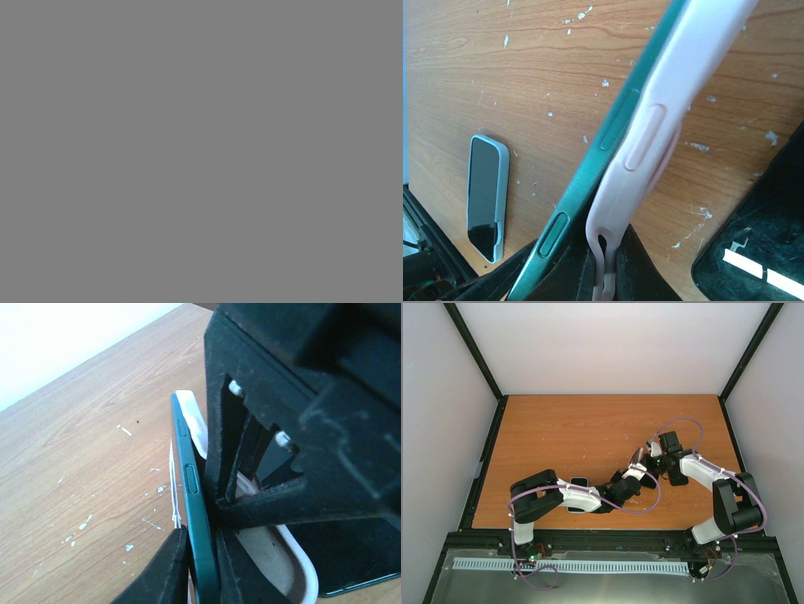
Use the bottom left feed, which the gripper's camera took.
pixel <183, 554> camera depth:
7.3cm
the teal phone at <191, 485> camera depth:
9.8cm
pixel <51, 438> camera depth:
33.8cm
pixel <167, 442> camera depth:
26.3cm
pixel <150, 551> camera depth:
19.1cm
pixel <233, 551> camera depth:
7.1cm
